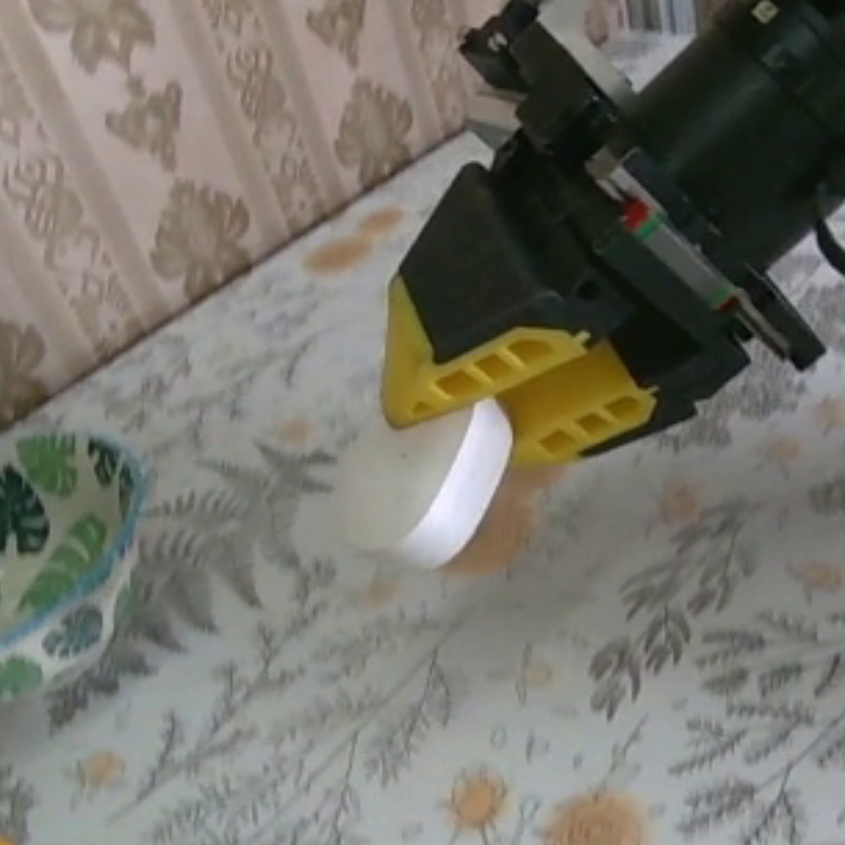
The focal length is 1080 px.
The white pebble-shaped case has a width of 4.9 centimeters.
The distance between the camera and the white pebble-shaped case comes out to 29.4 centimeters.
